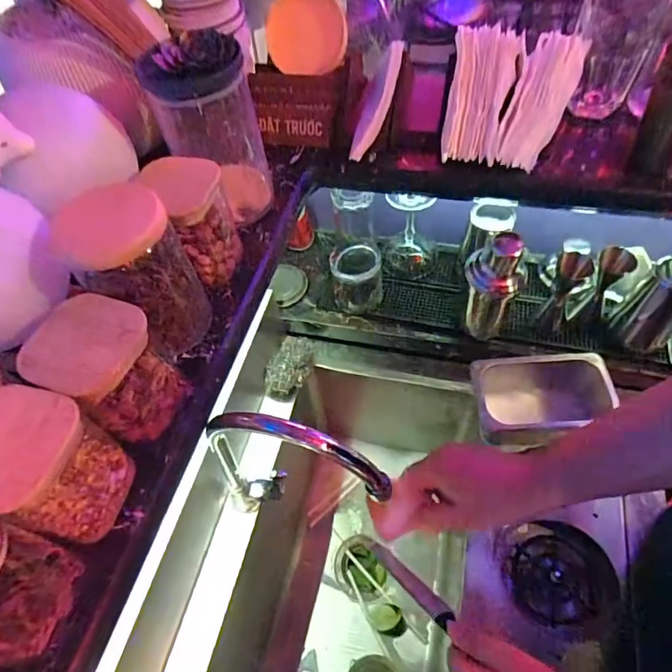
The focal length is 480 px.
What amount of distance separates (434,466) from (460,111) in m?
0.401

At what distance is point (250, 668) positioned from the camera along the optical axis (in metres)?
0.930

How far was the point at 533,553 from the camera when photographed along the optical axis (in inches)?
24.19

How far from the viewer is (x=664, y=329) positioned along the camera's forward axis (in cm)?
65.5

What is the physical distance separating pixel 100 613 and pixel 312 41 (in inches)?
29.76

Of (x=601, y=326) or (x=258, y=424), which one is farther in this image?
(x=601, y=326)

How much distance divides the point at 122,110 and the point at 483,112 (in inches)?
17.12

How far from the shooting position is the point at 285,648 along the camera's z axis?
99.3 cm

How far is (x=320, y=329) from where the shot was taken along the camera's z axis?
797 mm

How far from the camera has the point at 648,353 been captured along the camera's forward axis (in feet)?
2.205

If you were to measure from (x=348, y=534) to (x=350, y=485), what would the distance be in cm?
9.3

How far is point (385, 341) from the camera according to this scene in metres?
0.768

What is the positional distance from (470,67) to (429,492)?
49.9 cm

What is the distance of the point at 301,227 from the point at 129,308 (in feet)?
1.655

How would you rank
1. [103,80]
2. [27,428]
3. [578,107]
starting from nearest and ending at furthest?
[27,428], [103,80], [578,107]

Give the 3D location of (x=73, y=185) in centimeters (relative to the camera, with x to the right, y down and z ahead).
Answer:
(-24.5, -14.0, 44.6)

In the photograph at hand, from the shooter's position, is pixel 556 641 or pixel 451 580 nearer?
pixel 556 641

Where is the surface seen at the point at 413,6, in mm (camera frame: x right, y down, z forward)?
(291, -1231, 1787)

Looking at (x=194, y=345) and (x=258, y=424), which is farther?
(x=194, y=345)

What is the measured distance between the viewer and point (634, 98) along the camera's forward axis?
621 mm

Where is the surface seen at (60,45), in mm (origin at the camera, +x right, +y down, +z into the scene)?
(-302, -318, 524)

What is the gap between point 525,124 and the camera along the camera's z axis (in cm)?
56.4

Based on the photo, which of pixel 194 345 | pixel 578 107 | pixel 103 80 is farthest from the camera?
pixel 578 107
